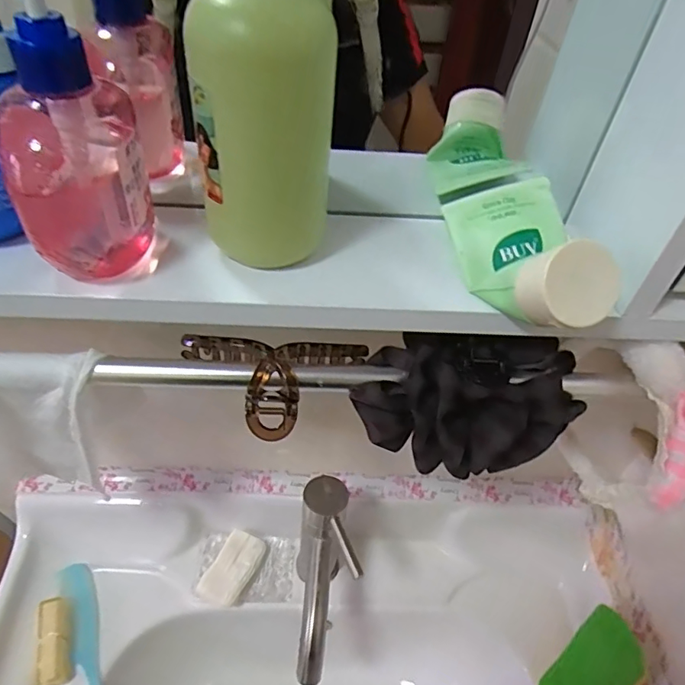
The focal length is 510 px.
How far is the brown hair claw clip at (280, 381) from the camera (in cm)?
33.8
